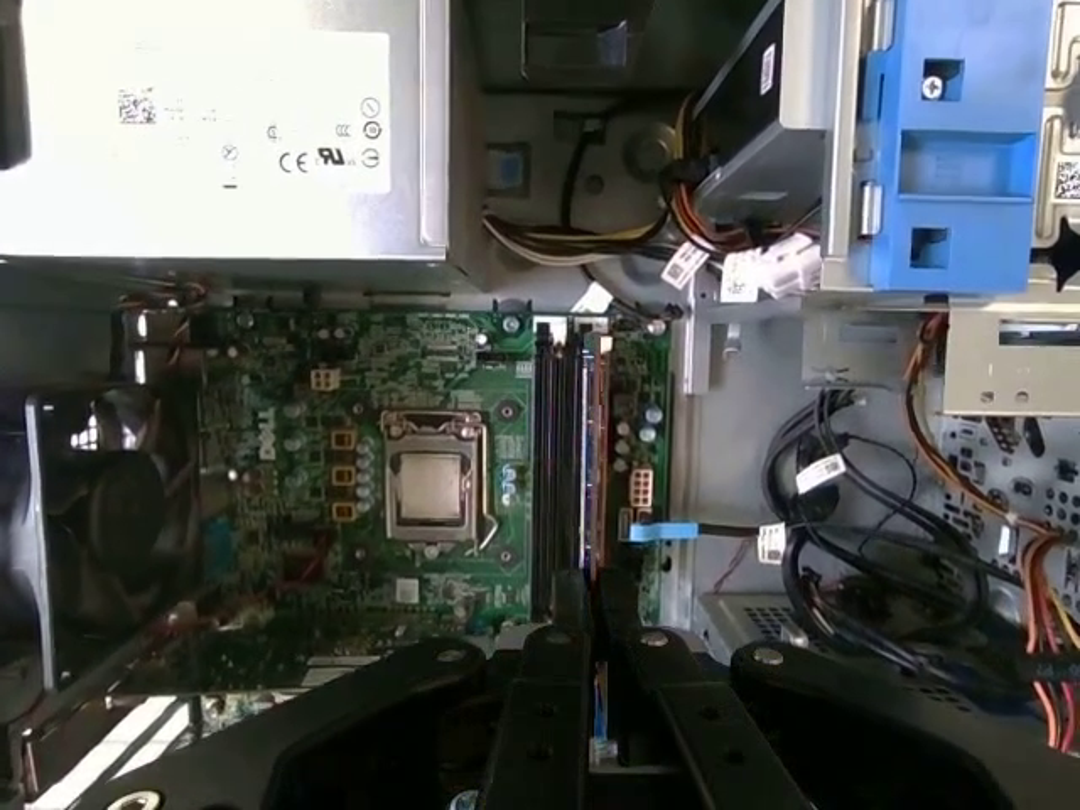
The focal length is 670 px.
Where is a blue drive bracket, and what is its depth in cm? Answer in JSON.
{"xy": [945, 152], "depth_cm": 17.9}
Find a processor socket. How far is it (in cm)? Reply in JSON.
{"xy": [432, 490], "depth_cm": 33.5}
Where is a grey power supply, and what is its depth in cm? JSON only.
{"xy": [220, 120], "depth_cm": 18.3}
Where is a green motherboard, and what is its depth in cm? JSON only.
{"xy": [270, 370], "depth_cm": 33.3}
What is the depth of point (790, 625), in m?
0.309
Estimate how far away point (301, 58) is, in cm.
18.1
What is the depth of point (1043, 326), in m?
0.189
